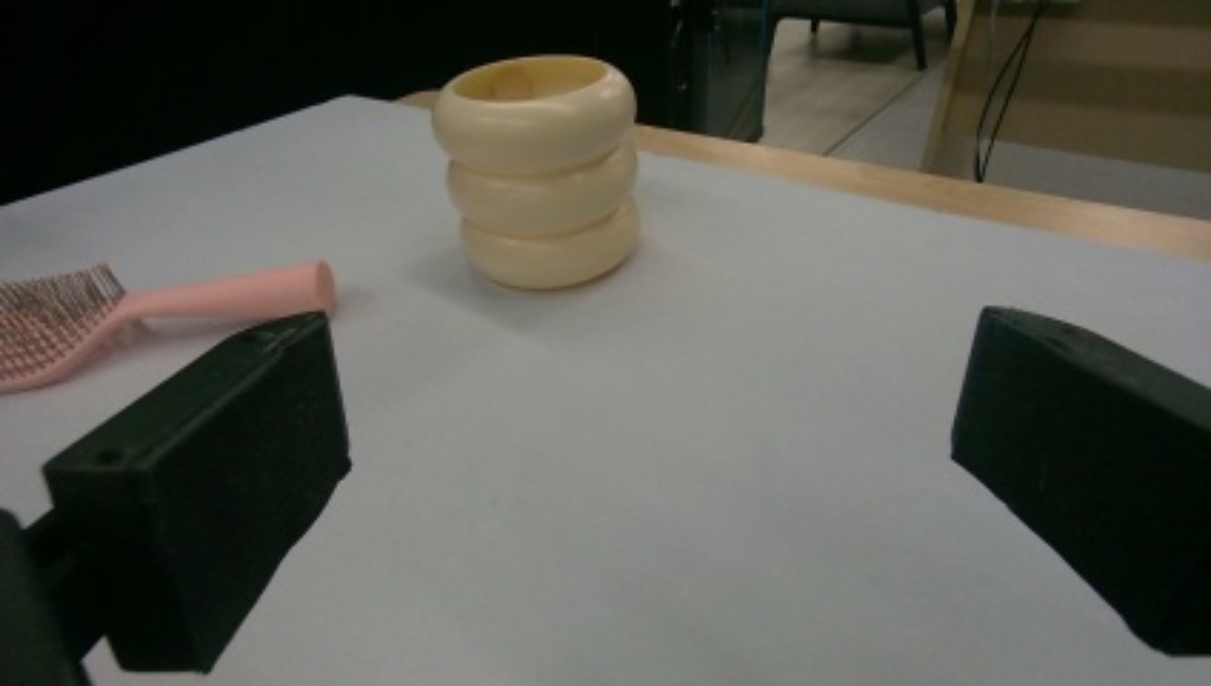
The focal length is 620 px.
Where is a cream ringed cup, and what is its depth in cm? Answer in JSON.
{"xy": [544, 170], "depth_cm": 29.2}
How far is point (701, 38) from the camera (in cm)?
152.3
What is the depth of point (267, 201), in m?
0.464
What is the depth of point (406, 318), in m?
0.327
